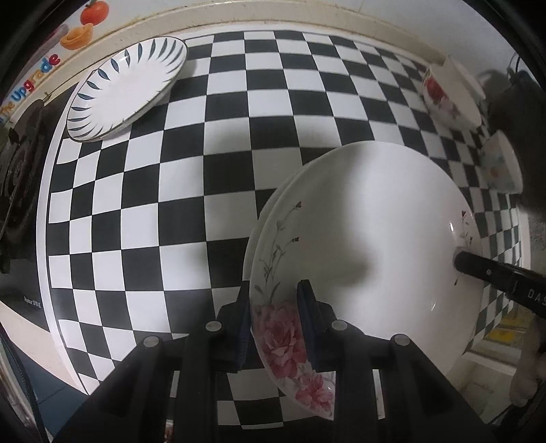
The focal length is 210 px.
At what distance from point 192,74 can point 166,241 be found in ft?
0.65

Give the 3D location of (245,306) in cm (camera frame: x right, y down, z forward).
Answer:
(-1.3, 3.6, 9.4)

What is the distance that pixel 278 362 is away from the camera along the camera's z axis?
10.3 centimetres

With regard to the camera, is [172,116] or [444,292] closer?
[444,292]

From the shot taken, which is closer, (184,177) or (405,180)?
(405,180)

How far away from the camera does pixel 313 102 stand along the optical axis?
0.621 feet

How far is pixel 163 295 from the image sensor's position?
156 millimetres

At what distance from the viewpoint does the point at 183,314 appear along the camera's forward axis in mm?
156

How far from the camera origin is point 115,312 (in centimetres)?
14.8

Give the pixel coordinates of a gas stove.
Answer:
[17,184]

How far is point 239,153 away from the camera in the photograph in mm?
176

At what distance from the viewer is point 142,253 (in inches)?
6.22

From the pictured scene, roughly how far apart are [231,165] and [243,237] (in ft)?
0.21

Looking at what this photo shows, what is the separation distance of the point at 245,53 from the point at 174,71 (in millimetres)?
92

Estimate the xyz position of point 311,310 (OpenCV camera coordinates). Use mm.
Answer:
(17, 36, 88)

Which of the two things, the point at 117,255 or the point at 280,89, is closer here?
the point at 117,255

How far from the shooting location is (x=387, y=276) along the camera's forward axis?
152 mm

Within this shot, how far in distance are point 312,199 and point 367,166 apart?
5.2 centimetres
